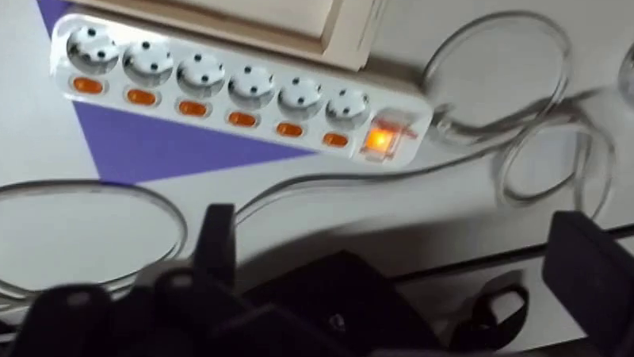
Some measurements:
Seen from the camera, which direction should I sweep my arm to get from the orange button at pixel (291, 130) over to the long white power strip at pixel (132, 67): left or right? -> left
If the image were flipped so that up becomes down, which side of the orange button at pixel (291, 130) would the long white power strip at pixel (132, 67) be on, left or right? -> left
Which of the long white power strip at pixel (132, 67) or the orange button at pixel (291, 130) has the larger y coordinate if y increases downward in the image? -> the orange button
